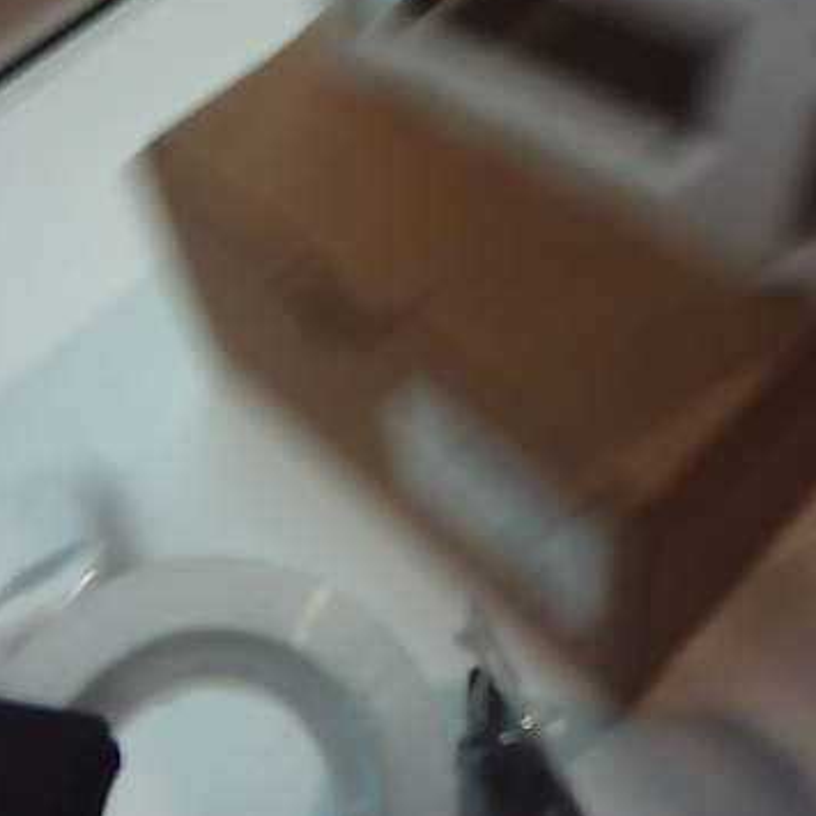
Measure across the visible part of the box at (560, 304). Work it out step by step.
Physical size ≈ 17.7 cm
Endpoints: (276, 57), (795, 508)
Size in the image = sqrt((795 - 276)^2 + (508 - 57)^2) = 688 px
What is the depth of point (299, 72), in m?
0.283
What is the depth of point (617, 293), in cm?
21.6
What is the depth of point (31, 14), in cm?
50.7
